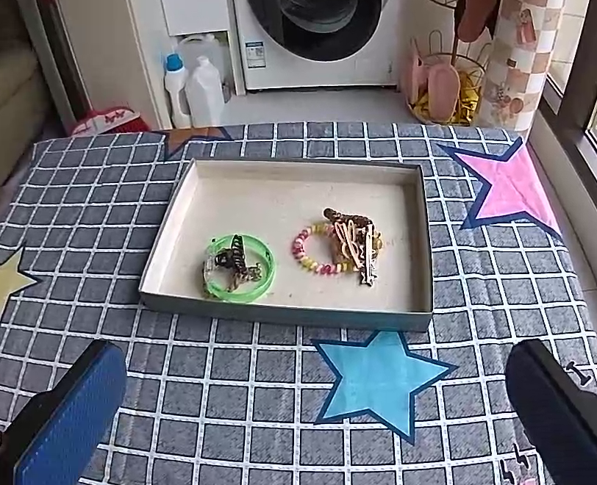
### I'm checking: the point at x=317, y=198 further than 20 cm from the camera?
Yes.

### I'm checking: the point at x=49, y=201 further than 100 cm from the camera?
No.

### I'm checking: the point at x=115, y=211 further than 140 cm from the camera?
No.

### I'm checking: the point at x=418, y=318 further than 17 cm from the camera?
Yes.

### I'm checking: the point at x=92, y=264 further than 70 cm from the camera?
No.

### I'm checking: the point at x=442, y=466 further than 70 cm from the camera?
No.

